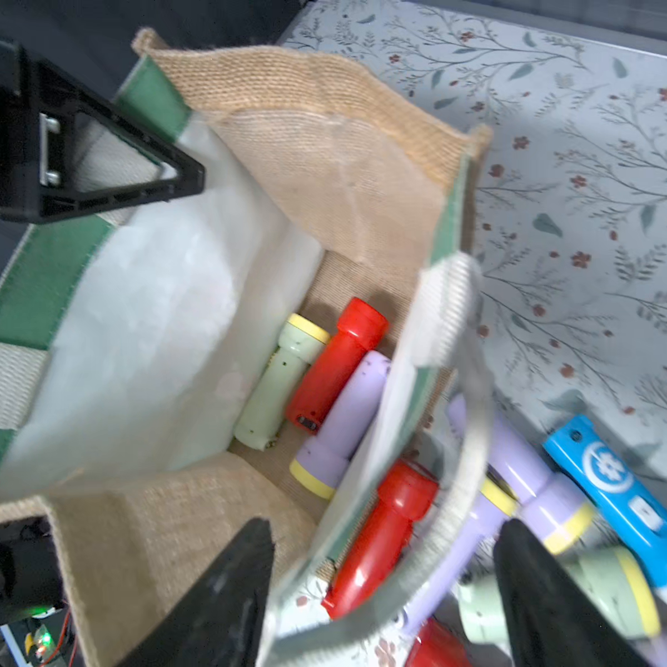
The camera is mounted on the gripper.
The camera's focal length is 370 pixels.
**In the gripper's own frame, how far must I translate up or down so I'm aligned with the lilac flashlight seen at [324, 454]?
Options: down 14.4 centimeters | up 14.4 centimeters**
down 14.4 centimeters

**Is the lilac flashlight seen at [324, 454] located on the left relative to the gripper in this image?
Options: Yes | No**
Yes

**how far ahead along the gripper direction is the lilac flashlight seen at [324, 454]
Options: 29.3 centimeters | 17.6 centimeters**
17.6 centimeters

